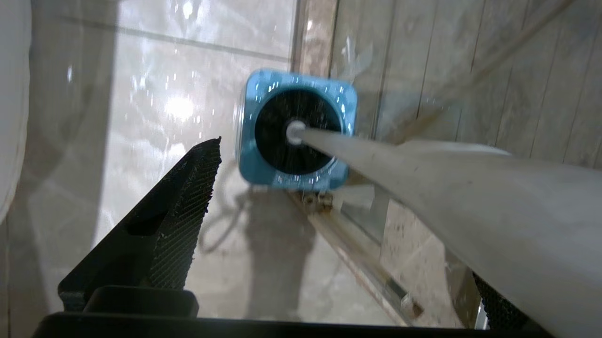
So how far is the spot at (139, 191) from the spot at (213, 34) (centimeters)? 23.2 cm.
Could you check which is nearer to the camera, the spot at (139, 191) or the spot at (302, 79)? The spot at (302, 79).
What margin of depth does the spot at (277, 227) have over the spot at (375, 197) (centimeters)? 21.7 cm.
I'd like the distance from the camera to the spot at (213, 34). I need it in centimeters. 40.1 cm.
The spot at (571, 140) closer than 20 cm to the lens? No.
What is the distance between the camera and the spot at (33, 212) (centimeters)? 38.5 cm.
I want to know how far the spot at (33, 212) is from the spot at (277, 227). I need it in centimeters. 31.7 cm.
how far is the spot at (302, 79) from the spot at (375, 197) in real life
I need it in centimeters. 11.9 cm.
